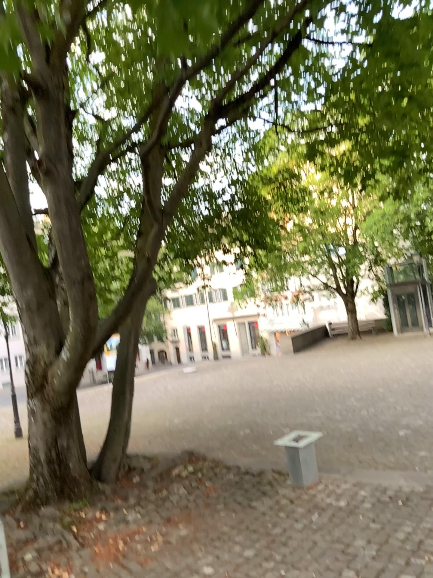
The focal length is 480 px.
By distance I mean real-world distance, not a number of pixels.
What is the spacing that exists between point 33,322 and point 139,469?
6.13ft

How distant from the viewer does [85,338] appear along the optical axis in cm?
400

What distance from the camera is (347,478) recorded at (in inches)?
165

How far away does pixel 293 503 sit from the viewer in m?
3.85

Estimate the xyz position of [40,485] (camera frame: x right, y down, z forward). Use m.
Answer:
(-1.63, 1.83, 4.45)

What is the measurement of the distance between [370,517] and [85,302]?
2.66 m

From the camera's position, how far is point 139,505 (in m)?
4.20

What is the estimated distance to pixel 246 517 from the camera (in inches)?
147

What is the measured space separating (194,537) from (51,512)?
1.41 metres

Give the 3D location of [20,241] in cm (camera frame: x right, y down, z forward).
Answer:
(-174, -40, 425)

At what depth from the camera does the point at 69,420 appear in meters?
4.51

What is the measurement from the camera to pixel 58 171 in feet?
11.6

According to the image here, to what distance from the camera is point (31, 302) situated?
4262 mm

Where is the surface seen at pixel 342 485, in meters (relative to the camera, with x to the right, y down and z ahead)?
(1.06, 1.67, 4.07)

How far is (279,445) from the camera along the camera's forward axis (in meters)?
4.32
